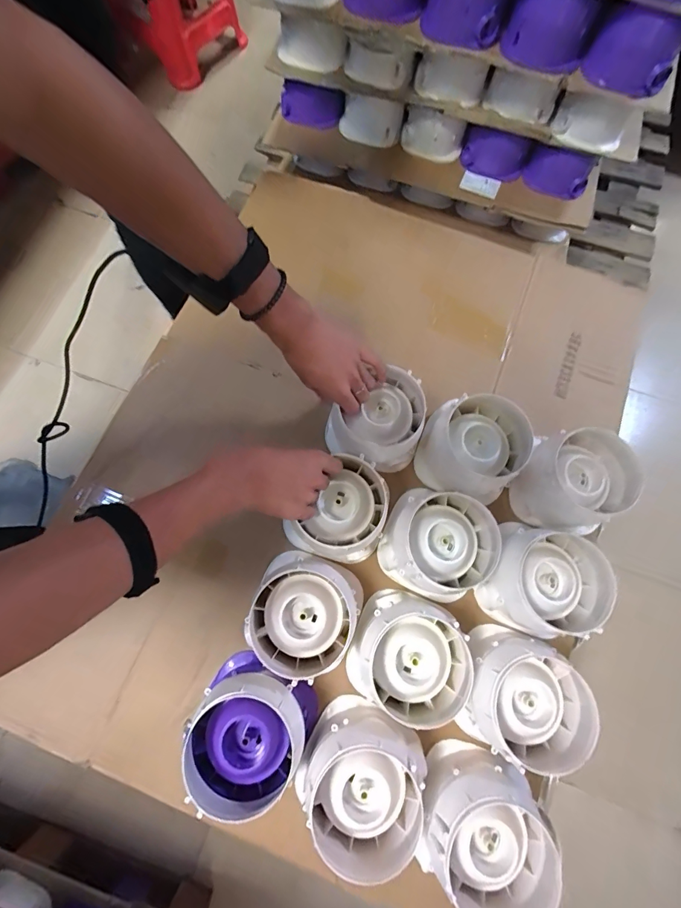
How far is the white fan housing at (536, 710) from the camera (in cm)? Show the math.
Opposite edges: (526, 636), (526, 771)
Physical size: about 16.2 cm
Apparent size = 771 - 636 = 135 px
Focal length: about 400 px
Depth = focal length * physical size / apparent size = 400 * 16.2 / 135 = 48.0 cm
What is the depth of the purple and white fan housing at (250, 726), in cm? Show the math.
Opposite edges: (275, 675), (199, 815)
Physical size: about 18.6 cm
Apparent size = sqrt((275 - 199)^2 + (815 - 675)^2) = 159 px
Depth = focal length * physical size / apparent size = 400 * 18.6 / 159 = 46.8 cm
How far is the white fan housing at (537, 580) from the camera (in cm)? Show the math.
Opposite edges: (497, 564), (613, 609)
Physical size: about 16.2 cm
Apparent size = sqrt((613 - 497)^2 + (609 - 564)^2) = 124 px
Depth = focal length * physical size / apparent size = 400 * 16.2 / 124 = 52.3 cm
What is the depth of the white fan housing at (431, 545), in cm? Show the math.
Opposite edges: (387, 523), (496, 566)
Physical size: about 15.5 cm
Apparent size = sqrt((496 - 387)^2 + (566 - 523)^2) = 117 px
Depth = focal length * physical size / apparent size = 400 * 15.5 / 117 = 53.0 cm
